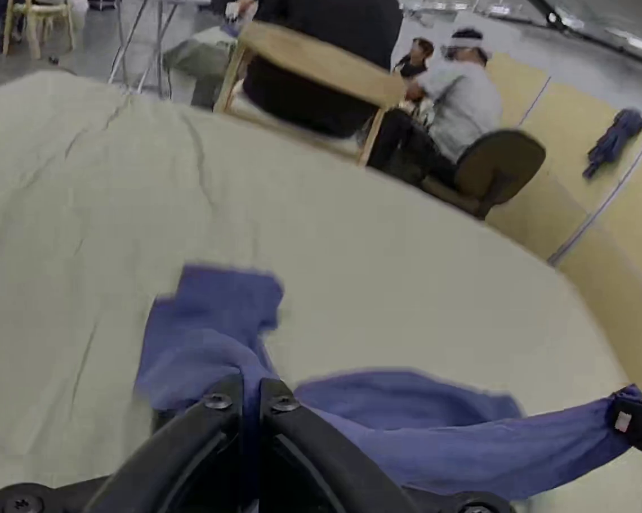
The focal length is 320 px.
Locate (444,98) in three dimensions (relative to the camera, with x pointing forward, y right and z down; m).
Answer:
(1.291, 0.590, -0.699)

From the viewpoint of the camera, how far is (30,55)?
143.7cm

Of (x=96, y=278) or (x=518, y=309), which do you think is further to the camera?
(x=518, y=309)

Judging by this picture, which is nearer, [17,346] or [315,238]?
[17,346]

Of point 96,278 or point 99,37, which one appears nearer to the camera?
point 96,278

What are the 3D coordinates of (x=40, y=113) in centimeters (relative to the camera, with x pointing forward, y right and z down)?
(36.9, -47.9, -25.3)

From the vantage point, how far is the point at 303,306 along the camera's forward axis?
36.1cm

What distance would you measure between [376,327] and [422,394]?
16.9 cm

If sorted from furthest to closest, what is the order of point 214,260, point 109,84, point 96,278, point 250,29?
1. point 250,29
2. point 109,84
3. point 214,260
4. point 96,278

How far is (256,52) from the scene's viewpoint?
70.4cm

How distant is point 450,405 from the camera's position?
227mm

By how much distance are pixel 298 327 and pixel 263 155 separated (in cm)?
37.6

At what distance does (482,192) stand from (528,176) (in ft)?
0.793

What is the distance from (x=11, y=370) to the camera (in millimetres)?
156

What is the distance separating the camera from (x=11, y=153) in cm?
28.3

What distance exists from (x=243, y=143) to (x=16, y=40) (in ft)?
10.401

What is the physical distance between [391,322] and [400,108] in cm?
145.1

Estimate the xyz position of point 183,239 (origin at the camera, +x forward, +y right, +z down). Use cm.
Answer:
(34.3, -15.7, -1.8)

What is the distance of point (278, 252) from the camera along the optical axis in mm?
405

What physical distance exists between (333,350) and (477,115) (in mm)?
1288

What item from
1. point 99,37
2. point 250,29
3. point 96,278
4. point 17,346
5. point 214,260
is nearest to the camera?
point 17,346

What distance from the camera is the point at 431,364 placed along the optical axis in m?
0.391

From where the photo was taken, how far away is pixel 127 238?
0.997ft
